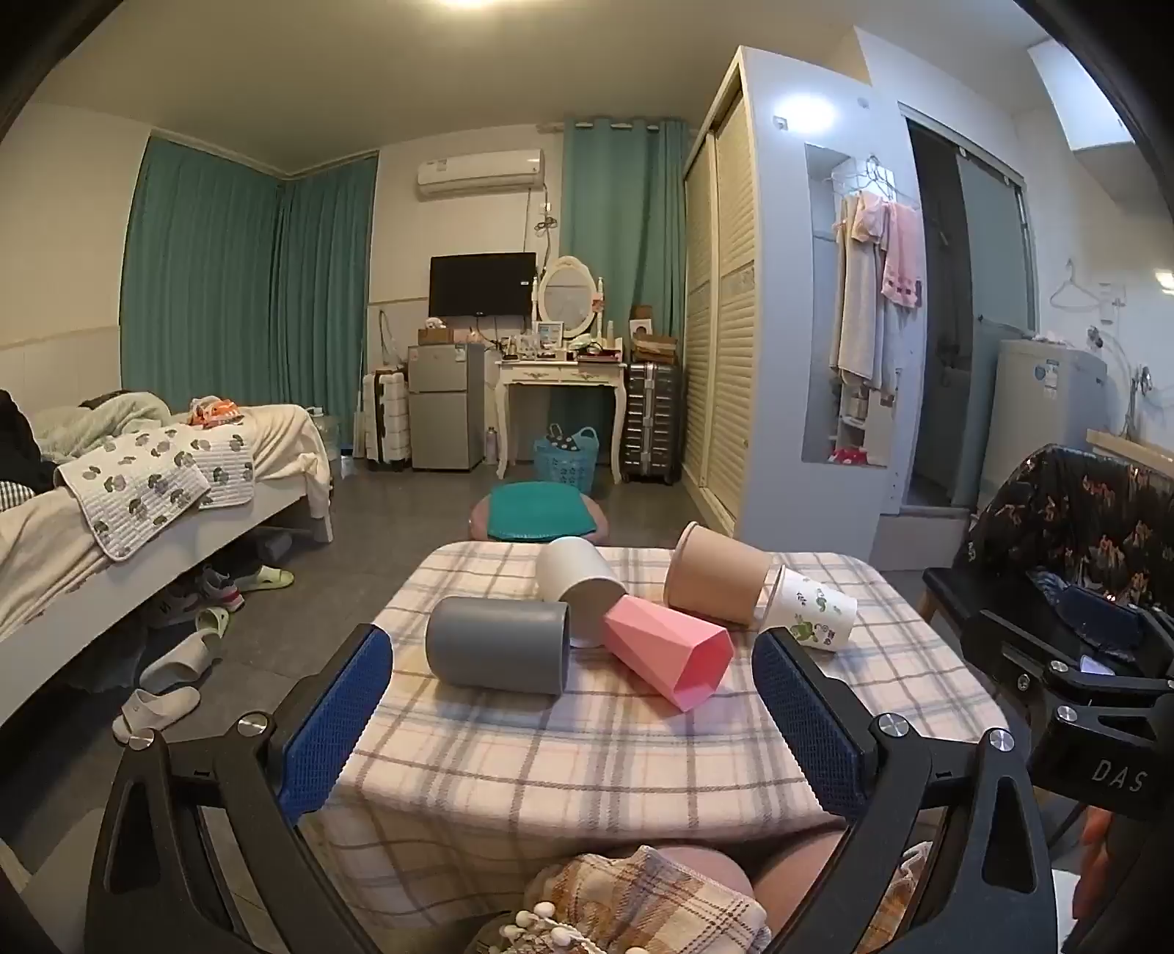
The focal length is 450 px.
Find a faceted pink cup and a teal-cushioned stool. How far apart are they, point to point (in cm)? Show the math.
Faceted pink cup: at (671, 650), depth ≈ 30.4 cm
Teal-cushioned stool: at (539, 514), depth ≈ 83.7 cm
Offset across the image ≈ 15.4 cm
Depth offset = 83.7 − 30.4 = 53.3 cm
Total distance = √(offset across the image² + depth offset²) = √(15.4² + 53.3²) = 55.5 cm
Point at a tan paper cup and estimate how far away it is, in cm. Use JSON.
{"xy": [716, 573], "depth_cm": 40.0}
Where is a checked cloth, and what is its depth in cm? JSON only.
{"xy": [587, 740], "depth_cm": 28.4}
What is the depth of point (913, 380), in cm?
132.3
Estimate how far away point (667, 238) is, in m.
2.59
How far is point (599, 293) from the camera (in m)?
2.70
